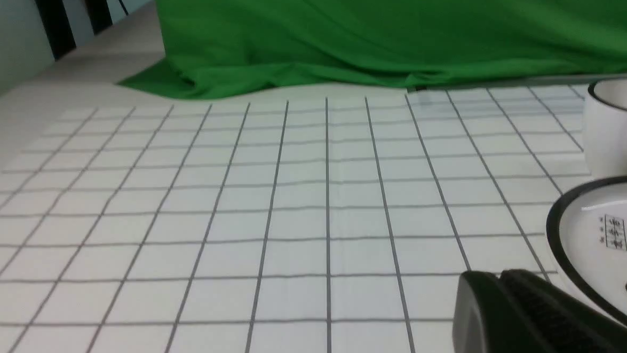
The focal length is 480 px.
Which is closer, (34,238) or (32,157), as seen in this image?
(34,238)

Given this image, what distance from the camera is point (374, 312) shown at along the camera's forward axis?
29.8cm

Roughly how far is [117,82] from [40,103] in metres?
0.100

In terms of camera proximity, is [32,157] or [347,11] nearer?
[32,157]

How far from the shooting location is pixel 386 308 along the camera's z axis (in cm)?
30.0

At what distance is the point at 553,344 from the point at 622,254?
0.941 ft

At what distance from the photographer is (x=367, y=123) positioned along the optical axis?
52.7 centimetres

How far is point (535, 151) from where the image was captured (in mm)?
454

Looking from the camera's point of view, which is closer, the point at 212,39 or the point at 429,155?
the point at 429,155

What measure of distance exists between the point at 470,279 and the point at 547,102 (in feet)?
1.629

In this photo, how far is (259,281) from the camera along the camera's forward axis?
1.068ft

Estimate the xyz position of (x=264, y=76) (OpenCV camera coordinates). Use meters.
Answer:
(-0.062, -0.129, 0.621)

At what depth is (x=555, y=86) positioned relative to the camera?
1.889ft

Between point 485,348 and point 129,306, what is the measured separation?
27.4 cm

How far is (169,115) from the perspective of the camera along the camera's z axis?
570 mm

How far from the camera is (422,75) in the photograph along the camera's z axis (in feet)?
1.979

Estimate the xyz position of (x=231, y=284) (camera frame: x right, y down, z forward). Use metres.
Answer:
(-0.055, 0.073, 0.325)

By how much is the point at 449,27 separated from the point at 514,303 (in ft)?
1.811

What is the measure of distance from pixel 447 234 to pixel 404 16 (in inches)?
13.19

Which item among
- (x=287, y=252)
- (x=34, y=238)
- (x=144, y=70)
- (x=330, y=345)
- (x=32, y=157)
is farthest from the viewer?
(x=144, y=70)

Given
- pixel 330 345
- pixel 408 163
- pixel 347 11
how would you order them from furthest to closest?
pixel 347 11 → pixel 408 163 → pixel 330 345

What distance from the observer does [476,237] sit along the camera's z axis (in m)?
0.353

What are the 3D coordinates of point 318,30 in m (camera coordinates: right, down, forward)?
(0.006, -0.184, 0.611)
